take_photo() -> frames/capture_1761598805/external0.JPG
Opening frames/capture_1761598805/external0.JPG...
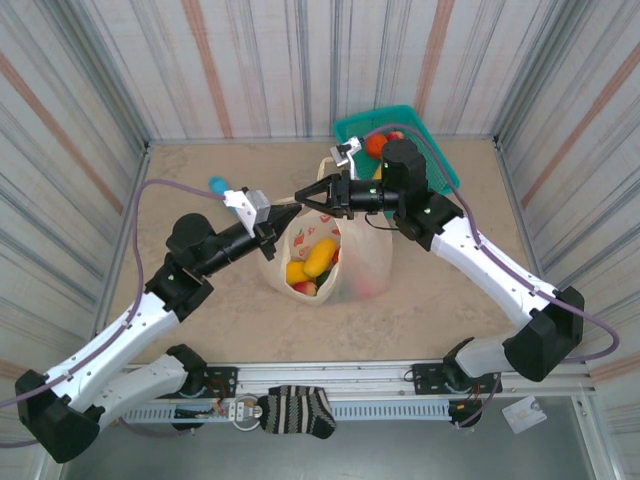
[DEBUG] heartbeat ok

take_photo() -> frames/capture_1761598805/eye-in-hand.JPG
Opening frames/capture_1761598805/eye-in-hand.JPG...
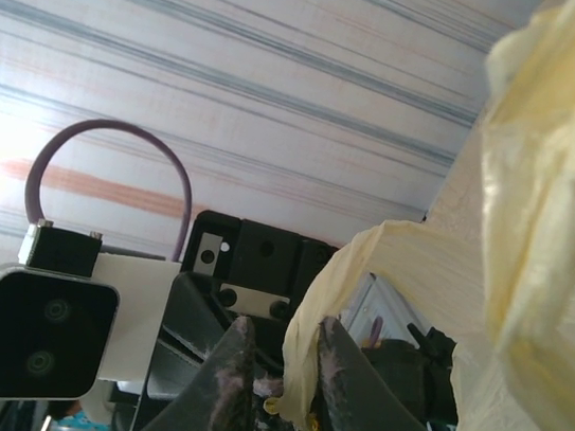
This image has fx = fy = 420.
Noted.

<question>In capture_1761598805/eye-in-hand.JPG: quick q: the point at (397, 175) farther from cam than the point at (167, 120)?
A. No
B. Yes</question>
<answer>B. Yes</answer>
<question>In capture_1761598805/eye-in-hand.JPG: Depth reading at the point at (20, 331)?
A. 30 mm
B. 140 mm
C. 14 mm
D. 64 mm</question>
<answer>B. 140 mm</answer>
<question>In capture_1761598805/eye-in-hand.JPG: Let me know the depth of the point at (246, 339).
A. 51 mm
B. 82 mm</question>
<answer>B. 82 mm</answer>
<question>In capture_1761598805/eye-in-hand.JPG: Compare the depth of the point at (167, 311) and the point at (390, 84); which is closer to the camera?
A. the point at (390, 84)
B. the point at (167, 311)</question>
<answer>B. the point at (167, 311)</answer>
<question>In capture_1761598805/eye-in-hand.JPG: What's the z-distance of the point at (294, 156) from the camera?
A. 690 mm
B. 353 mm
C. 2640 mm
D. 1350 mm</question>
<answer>A. 690 mm</answer>
